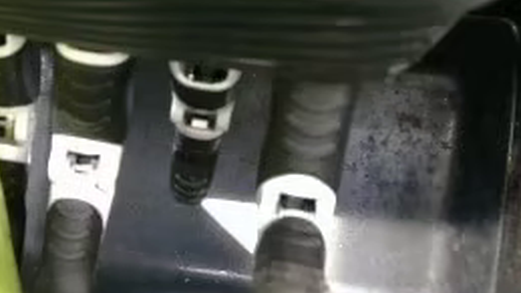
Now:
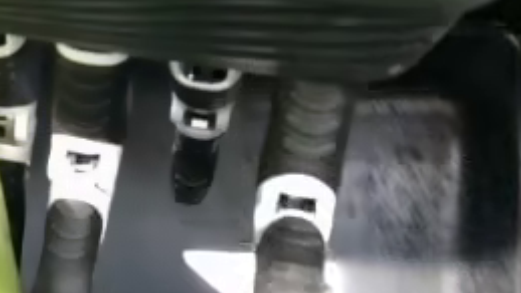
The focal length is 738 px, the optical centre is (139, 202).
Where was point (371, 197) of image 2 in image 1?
[371, 158]
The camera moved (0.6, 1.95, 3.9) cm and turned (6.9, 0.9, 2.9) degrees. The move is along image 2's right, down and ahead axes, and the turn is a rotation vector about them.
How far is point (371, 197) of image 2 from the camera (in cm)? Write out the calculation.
Match in image 1: (371, 158)
Lens distortion: too large to triangulate
Estimated depth ≈ 36.2 cm
